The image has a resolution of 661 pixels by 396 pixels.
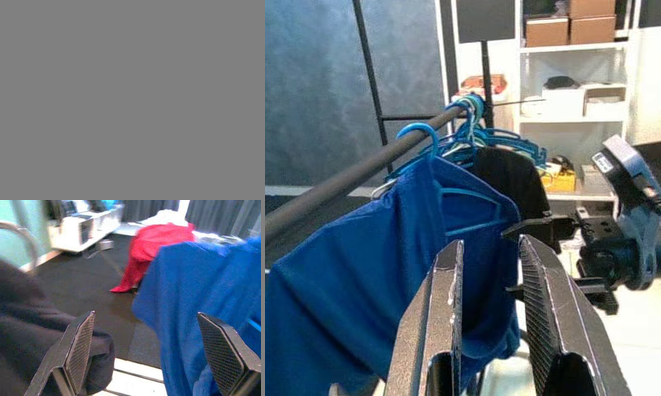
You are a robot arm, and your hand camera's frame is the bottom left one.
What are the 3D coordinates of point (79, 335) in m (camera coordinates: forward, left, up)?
(0.083, 0.026, -0.020)

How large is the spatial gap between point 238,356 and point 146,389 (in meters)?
0.900

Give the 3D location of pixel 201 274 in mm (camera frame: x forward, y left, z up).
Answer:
(254, -109, 33)

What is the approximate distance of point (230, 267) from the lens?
0.698 feet

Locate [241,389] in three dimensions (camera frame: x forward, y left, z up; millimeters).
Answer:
(69, -46, -39)

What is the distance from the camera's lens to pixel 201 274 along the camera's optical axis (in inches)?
9.98

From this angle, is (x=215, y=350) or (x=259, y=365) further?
(x=215, y=350)

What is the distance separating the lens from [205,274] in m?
0.247

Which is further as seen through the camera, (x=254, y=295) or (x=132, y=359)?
(x=132, y=359)

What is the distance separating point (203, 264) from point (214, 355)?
0.190 m

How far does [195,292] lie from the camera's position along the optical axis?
0.264 m

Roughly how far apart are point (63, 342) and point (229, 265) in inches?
8.67

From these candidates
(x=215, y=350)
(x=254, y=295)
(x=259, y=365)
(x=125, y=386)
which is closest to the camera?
(x=259, y=365)

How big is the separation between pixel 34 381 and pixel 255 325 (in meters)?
0.234

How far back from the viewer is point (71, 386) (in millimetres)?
70

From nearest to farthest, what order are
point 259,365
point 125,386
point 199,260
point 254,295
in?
point 259,365 → point 254,295 → point 199,260 → point 125,386

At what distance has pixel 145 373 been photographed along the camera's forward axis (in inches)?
35.90

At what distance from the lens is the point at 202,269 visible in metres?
0.250

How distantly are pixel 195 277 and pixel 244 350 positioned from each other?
0.205 m

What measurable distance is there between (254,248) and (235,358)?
176mm

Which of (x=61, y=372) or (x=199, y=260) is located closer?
(x=61, y=372)

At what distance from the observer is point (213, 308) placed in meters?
0.238

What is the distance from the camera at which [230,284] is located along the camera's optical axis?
8.47 inches
